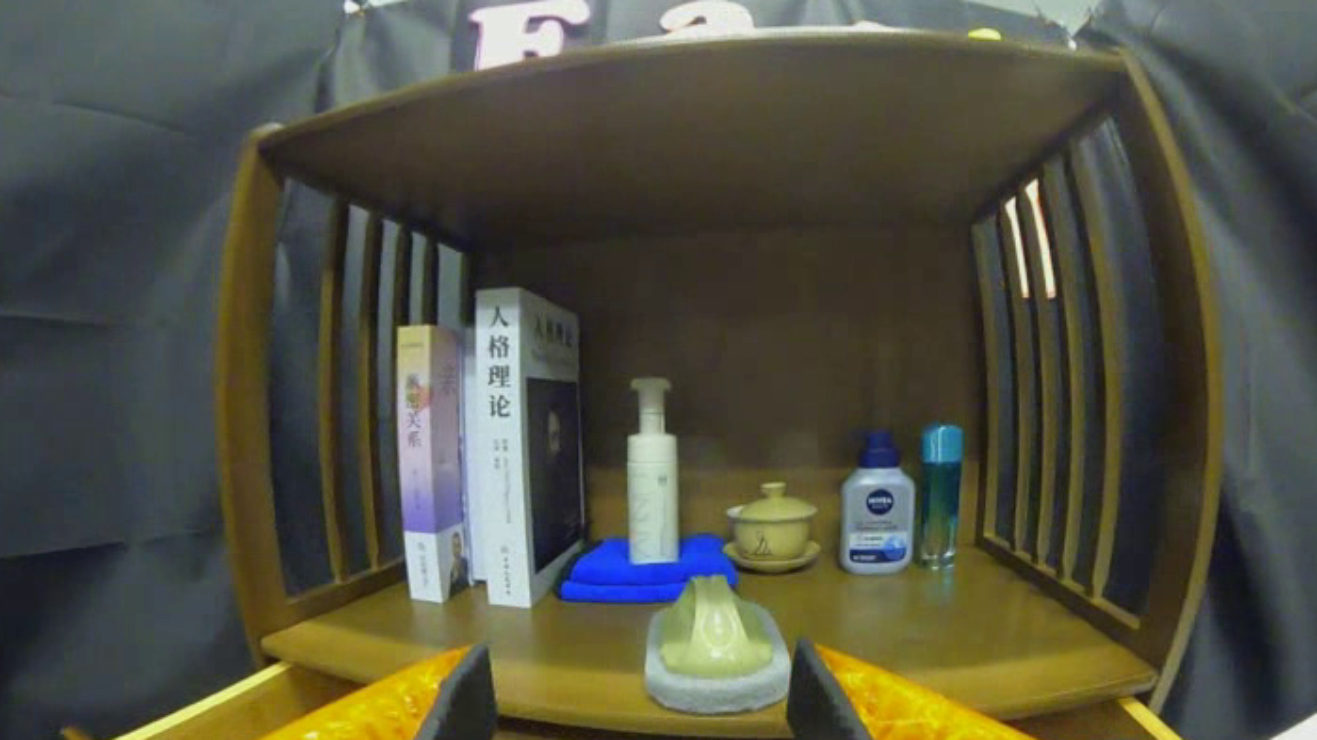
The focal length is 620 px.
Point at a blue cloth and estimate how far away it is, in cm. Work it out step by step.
Location: (607, 579)
Opposite edges: (566, 575), (734, 565)
Apparent size = √((734 − 566)² + (575 − 565)²) = 168 px
Actual size ≈ 12.9 cm
Distance from the camera = focal length × actual size / apparent size = 620 × 12.9 / 168 = 47.6 cm
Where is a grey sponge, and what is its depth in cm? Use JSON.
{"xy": [750, 691], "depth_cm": 26.2}
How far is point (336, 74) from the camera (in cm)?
107.5
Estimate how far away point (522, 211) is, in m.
0.52
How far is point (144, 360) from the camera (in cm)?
68.3
